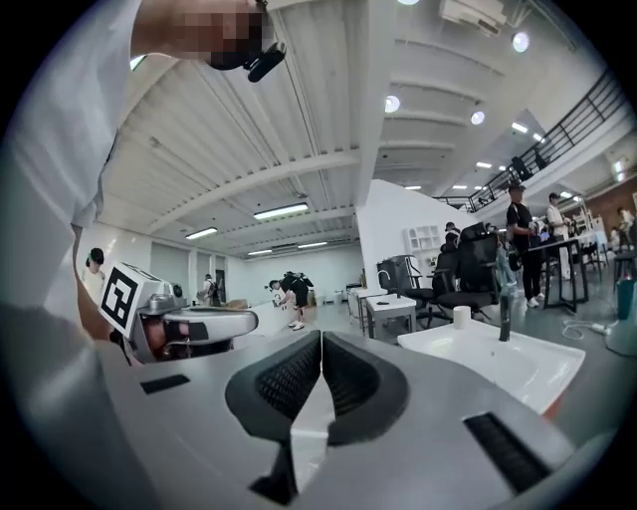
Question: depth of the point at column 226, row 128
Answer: About 1.7 metres.

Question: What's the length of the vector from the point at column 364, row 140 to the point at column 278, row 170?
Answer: About 1.7 metres.

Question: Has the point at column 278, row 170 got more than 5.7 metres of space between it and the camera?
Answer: No.

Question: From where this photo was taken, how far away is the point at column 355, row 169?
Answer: About 3.1 metres.

